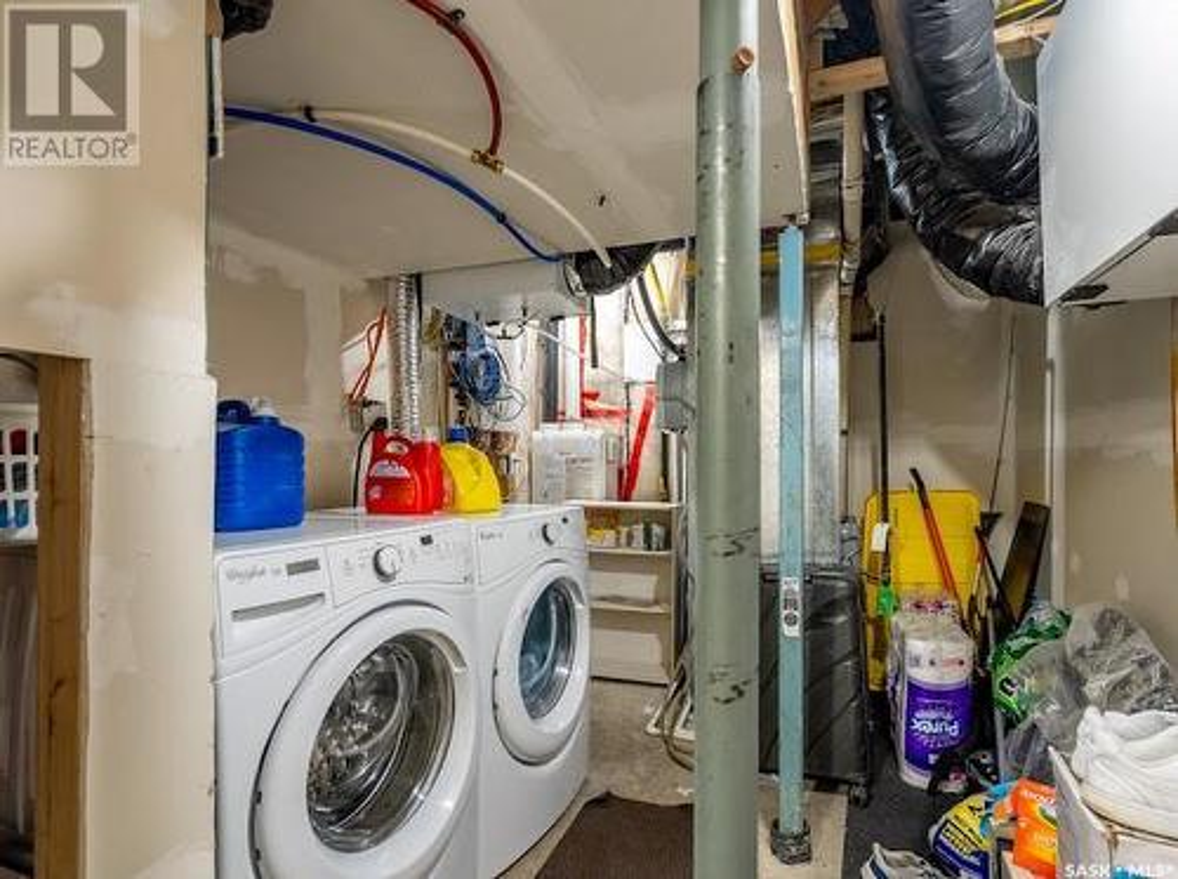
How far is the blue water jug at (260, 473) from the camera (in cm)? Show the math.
Endpoints: (248, 402), (248, 531)
Actual size: about 28.3 cm
Apparent size = 531 - 402 = 129 px
Focal length: about 650 px
Depth = focal length * actual size / apparent size = 650 * 28.3 / 129 = 142.6 cm
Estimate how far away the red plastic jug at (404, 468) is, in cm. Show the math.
Endpoints: (397, 431), (397, 515)
Actual size: about 23.9 cm
Apparent size = 515 - 431 = 84 px
Depth = focal length * actual size / apparent size = 650 * 23.9 / 84 = 184.9 cm
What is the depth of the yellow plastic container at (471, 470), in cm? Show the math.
Endpoints: (463, 427), (476, 514)
Actual size: about 26.9 cm
Apparent size = sqrt((476 - 463)^2 + (514 - 427)^2) = 88 px
Depth = focal length * actual size / apparent size = 650 * 26.9 / 88 = 198.7 cm
